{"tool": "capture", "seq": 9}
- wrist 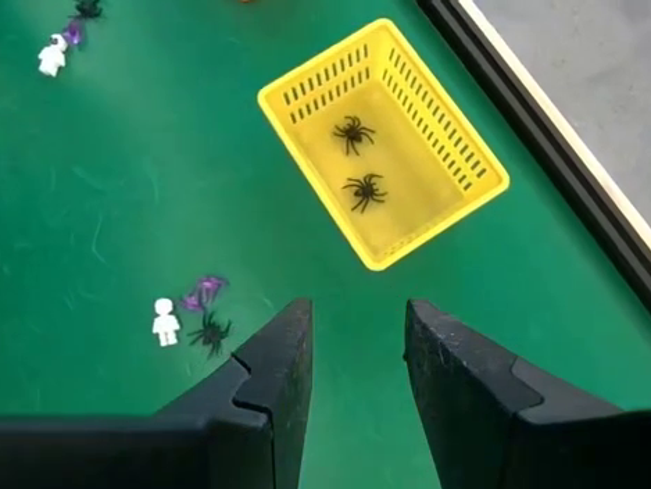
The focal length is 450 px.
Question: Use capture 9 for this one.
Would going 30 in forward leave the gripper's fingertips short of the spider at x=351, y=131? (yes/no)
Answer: no

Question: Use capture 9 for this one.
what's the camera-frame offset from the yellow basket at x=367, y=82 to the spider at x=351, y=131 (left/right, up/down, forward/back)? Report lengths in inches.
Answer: left by 0.5, down by 1.6 and back by 0.1

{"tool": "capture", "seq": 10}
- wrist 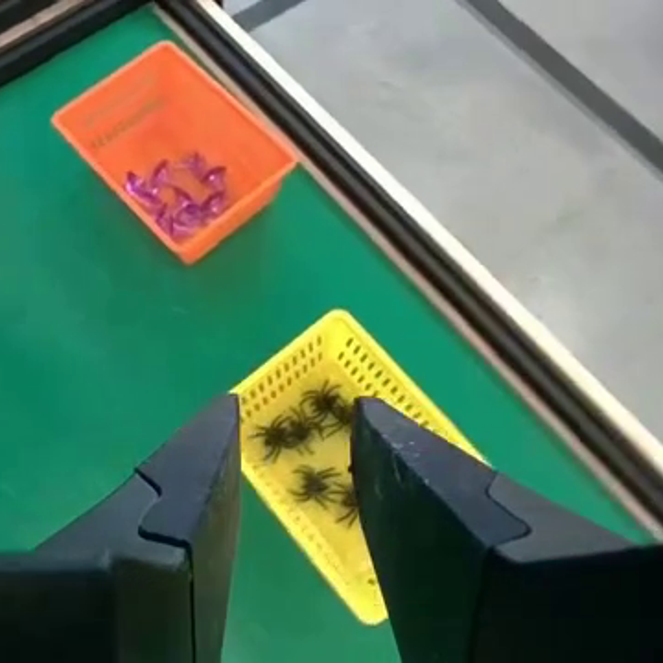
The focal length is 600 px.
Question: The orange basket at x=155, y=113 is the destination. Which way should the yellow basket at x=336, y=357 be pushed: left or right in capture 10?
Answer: left

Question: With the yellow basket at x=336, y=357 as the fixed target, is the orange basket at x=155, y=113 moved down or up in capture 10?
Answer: down

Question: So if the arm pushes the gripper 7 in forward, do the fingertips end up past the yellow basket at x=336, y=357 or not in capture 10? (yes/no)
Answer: no

